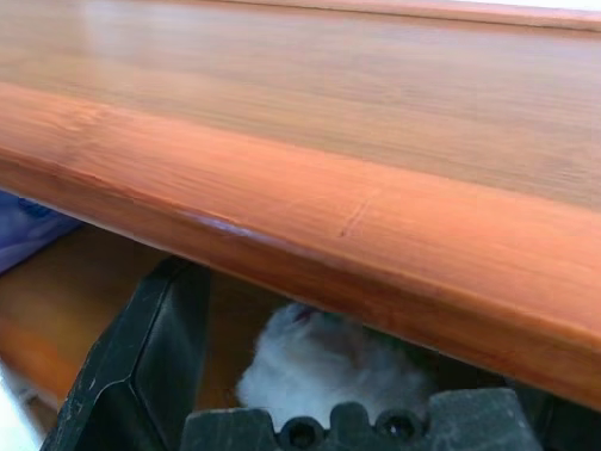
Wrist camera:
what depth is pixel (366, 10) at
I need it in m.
0.260 meters or so.
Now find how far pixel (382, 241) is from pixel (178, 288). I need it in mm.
Best guess: 41 millimeters.
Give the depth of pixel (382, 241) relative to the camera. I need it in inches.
It's roughly 3.1 inches from the lens.
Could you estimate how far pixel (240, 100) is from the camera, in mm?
Approximately 147 millimeters.
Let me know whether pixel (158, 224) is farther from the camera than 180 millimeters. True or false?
False.
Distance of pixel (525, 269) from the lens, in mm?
About 75 millimeters from the camera.
